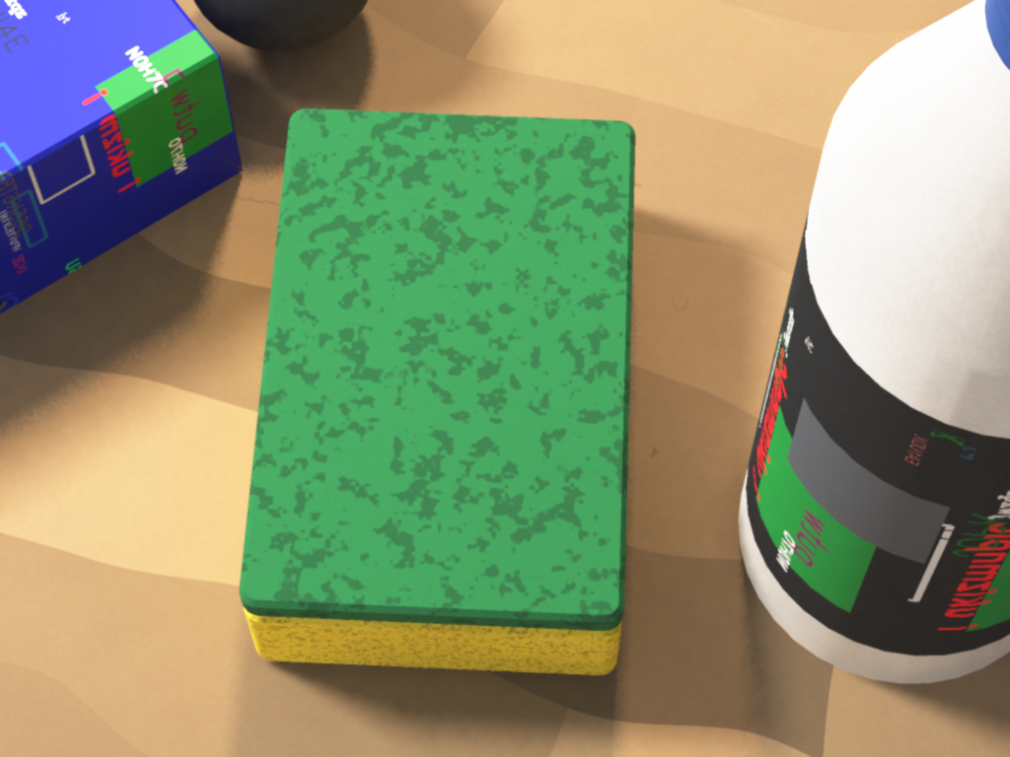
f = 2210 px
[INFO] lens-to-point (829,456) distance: 13.1 in
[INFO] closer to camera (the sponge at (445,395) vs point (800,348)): point (800,348)
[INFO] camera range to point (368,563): 14.6 in
